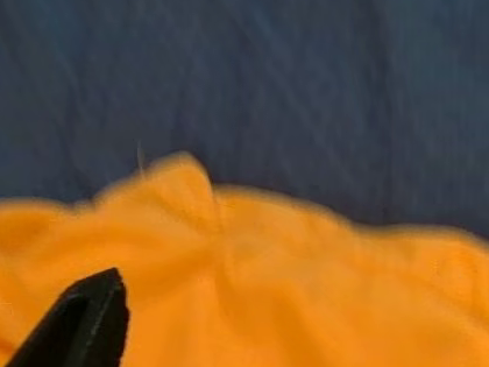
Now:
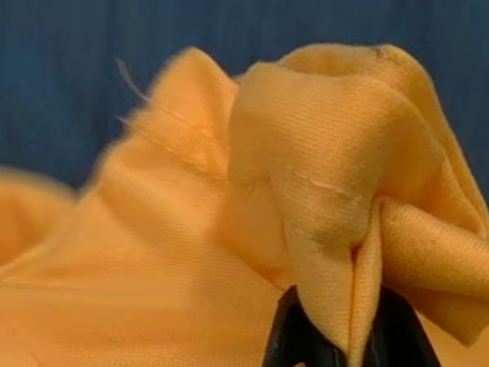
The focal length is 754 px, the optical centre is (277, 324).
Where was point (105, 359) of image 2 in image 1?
[143, 362]
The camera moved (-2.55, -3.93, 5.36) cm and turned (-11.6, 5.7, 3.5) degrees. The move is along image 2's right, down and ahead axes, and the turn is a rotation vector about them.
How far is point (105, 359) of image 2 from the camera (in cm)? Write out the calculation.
Same point in image 1: (143, 362)
Lens distortion: small
Without the rotation = (143, 362) rotated by (11.6, -5.7, -3.5) degrees = (60, 218)
Parallax in y = 218 - 359 = -141 px
Pixels from centre = 218 - 324 = -106 px
Depth = (focal length * move down - pixels from centre * move ahead) / parallax = (754 * (-3.93) - (-106) * 5.36) / (-141) = (-2963.22 - (-568.16)) / (-141) = -2395.06 / (-141) = 17.0 cm
